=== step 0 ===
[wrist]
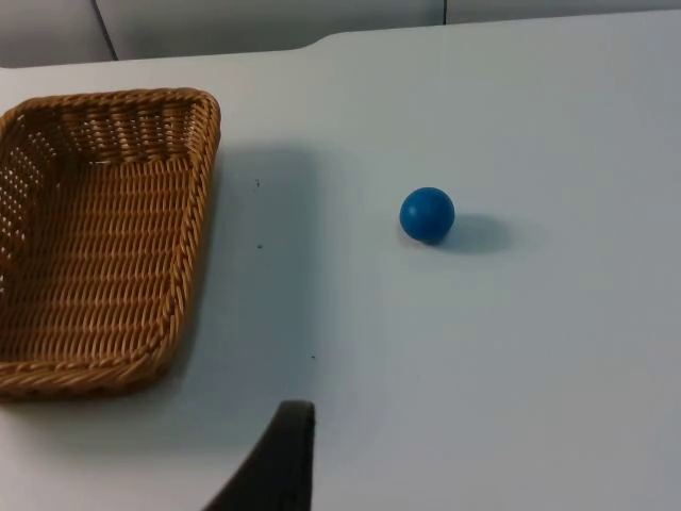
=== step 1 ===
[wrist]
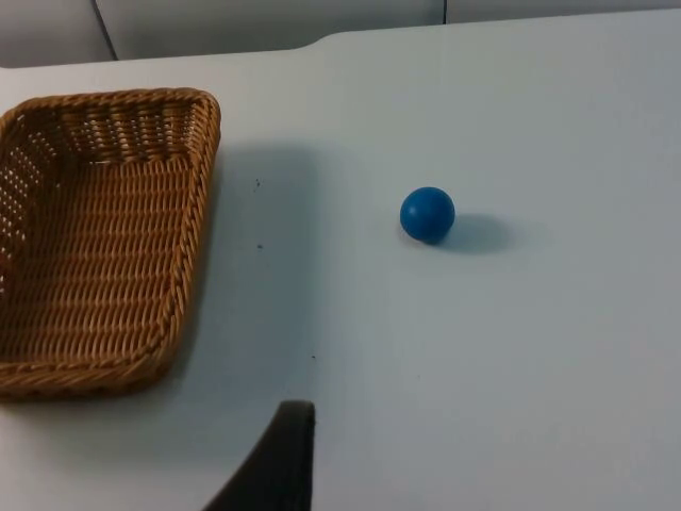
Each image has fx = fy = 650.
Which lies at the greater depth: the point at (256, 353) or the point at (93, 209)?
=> the point at (93, 209)
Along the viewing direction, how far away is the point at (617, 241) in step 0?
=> ~489 millimetres
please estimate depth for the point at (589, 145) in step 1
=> ~558 millimetres
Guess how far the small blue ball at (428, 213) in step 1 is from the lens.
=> ~485 millimetres
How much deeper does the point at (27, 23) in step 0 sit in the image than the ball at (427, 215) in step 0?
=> ~268 millimetres
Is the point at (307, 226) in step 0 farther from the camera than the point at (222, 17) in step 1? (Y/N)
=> N
